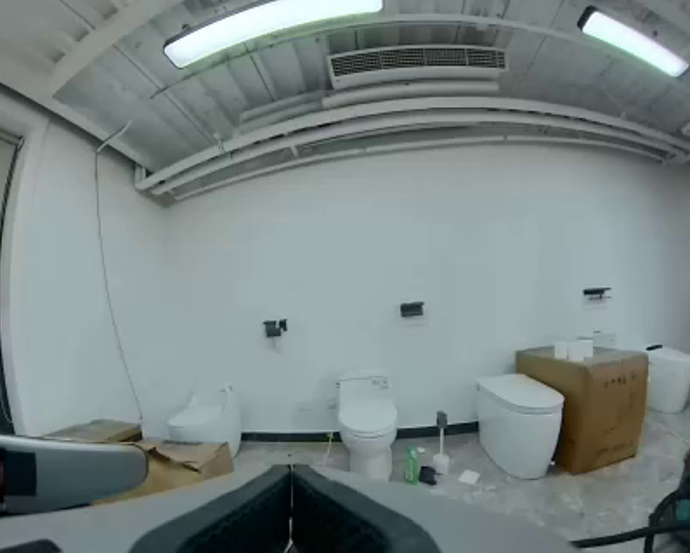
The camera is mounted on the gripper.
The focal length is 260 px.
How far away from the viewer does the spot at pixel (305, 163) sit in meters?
2.41
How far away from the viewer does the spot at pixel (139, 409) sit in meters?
1.48
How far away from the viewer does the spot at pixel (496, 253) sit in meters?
2.16
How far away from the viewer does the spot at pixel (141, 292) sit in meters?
1.84
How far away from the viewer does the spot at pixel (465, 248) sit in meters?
2.19
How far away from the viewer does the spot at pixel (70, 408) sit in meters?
0.93
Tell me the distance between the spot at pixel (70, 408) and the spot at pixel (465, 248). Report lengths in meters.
3.12
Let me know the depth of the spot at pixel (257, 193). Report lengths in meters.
2.38
